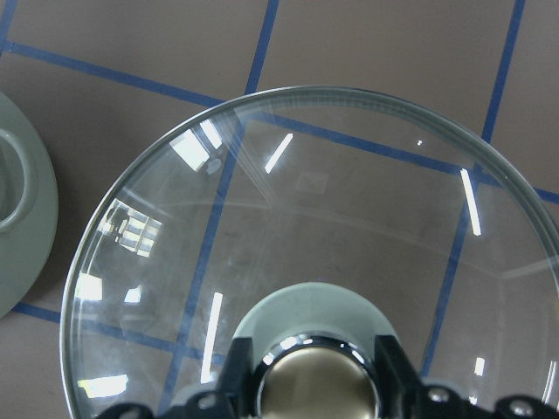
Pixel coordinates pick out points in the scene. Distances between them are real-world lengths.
pixel (345, 344) / pixel (40, 257) distance: 31.0 centimeters
pixel (285, 271) / pixel (405, 161) distance: 15.5 centimeters
pixel (501, 147) / pixel (89, 304) distance: 38.5 centimeters
sensor-to-pixel (501, 147) distance: 39.9 centimeters
estimated depth of pixel (345, 344): 14.0 centimeters
depth reading for pixel (285, 271): 36.1 centimeters
